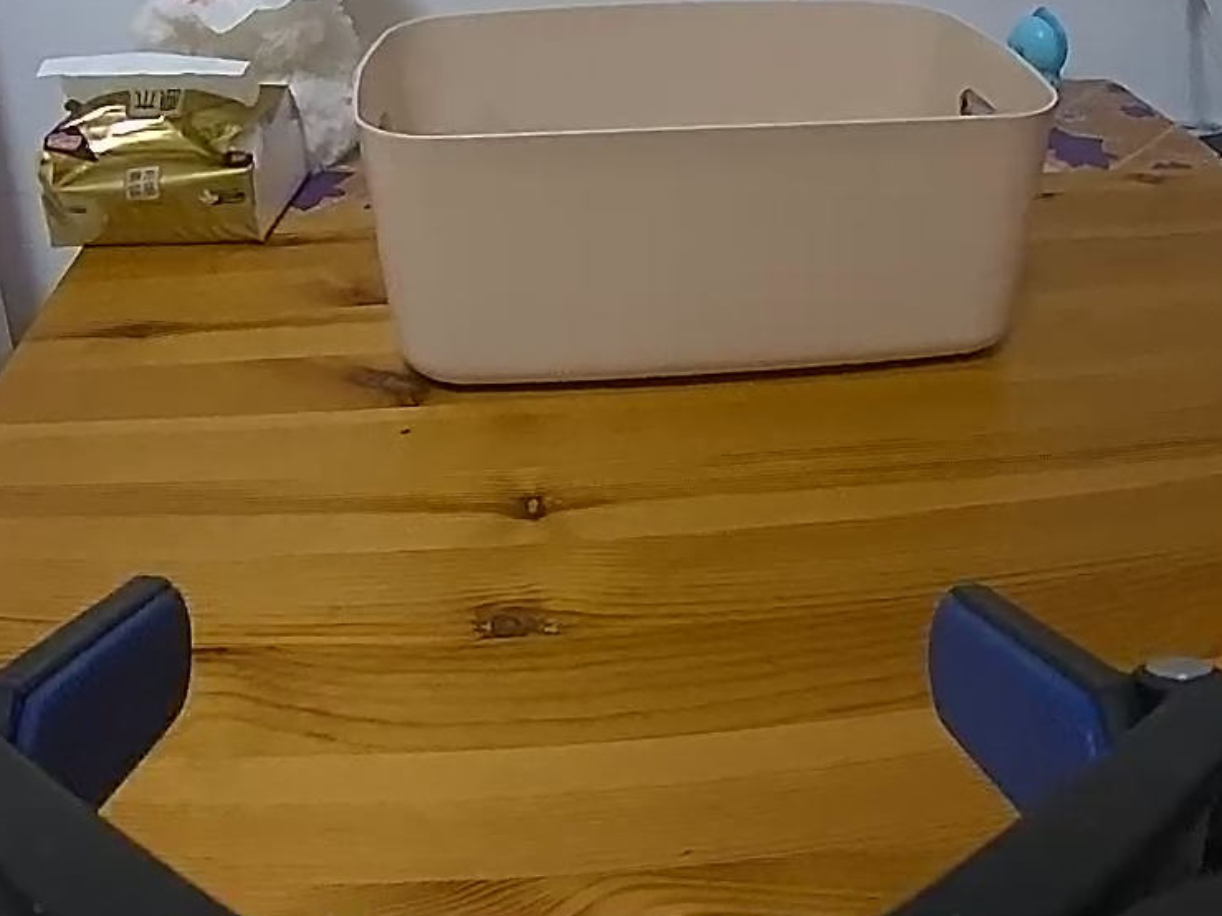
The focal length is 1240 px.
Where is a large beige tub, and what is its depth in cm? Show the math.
Pixel: (594, 187)
Endpoints: (375, 205), (1040, 168)
Apparent size = √((1040 - 375)² + (205 - 168)²) = 666 px
True size ≈ 27.4 cm
Depth = focal length · true size / apparent size = 1240 · 27.4 / 666 = 51.0 cm
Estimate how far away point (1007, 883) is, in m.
0.066
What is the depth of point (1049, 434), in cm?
48.3
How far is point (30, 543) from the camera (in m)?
0.440
